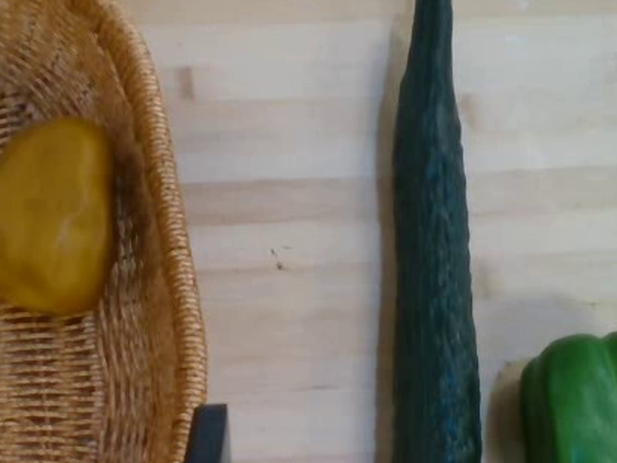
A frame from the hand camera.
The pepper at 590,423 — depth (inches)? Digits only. 15.6
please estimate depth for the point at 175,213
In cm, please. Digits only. 38.2
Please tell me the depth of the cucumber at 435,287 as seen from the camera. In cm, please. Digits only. 43.3
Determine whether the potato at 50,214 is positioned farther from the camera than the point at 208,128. No.
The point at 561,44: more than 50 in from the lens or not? No.
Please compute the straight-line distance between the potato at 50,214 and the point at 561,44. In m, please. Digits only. 0.312
